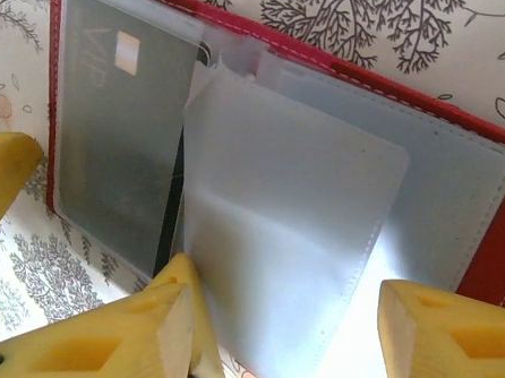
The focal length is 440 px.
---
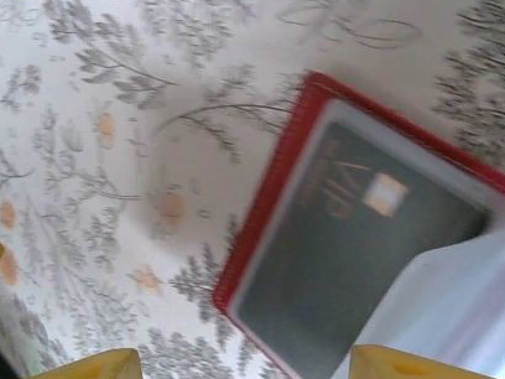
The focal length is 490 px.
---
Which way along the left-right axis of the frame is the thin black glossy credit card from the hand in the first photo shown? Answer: left
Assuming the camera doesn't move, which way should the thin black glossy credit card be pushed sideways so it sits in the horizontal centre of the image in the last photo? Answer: left
